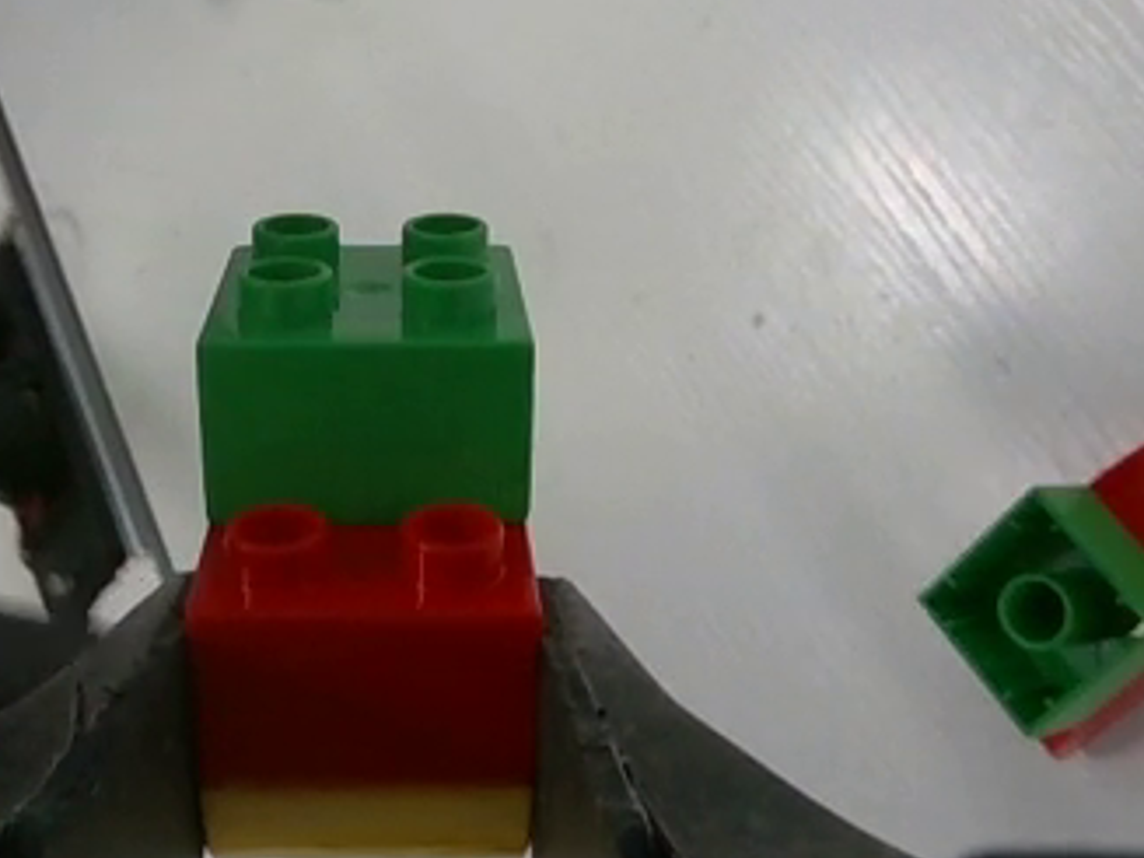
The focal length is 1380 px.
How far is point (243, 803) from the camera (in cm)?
12.9
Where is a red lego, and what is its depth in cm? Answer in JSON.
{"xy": [362, 653], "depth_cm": 12.1}
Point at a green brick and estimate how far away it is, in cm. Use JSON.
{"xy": [369, 369], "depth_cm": 12.7}
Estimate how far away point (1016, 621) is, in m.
0.24
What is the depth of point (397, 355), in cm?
12.6
